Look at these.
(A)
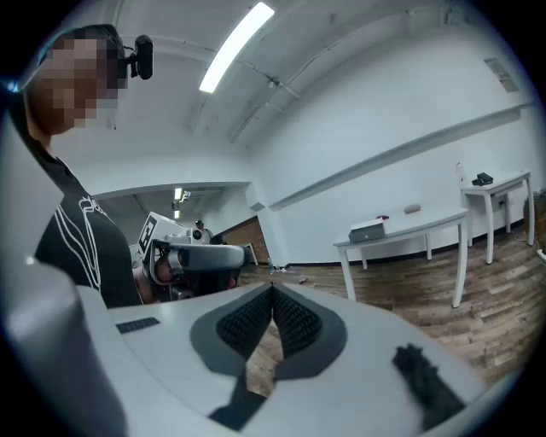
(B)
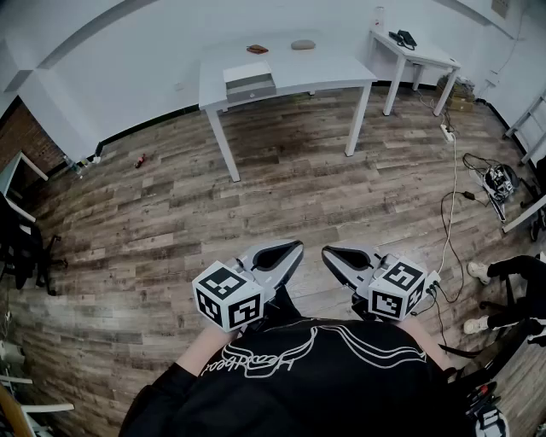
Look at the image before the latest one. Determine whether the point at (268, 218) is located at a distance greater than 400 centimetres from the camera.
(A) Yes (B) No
(B)
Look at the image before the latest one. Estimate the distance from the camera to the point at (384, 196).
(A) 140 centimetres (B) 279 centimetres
(A)
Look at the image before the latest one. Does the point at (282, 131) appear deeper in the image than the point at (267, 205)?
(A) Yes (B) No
(B)
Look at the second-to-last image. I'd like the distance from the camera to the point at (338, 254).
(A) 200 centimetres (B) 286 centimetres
(A)
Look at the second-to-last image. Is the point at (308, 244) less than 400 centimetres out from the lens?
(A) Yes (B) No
(A)
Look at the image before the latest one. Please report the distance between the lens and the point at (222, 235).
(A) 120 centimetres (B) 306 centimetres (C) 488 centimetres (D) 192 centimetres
(C)
